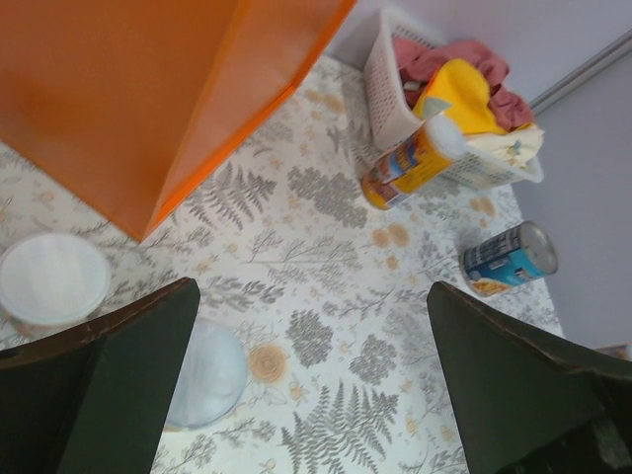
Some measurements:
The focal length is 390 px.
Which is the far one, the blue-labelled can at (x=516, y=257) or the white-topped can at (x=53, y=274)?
The blue-labelled can

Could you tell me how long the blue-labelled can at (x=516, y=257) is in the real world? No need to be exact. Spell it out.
Thirteen centimetres

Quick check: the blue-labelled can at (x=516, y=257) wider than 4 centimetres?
Yes

